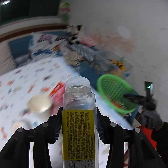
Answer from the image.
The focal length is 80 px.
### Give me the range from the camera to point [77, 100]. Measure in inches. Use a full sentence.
Along the camera's viewing axis, point [77, 100] is 3.9 in out.

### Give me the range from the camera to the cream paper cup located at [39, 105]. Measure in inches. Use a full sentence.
Along the camera's viewing axis, the cream paper cup located at [39, 105] is 8.6 in out.

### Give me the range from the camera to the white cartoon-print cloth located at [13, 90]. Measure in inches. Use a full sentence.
Along the camera's viewing axis, the white cartoon-print cloth located at [13, 90] is 11.9 in out.

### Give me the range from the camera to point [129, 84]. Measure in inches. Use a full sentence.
Along the camera's viewing axis, point [129, 84] is 40.2 in out.

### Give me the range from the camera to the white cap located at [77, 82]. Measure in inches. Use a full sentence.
Along the camera's viewing axis, the white cap located at [77, 82] is 4.8 in out.

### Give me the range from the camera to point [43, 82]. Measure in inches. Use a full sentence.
Along the camera's viewing axis, point [43, 82] is 15.0 in out.

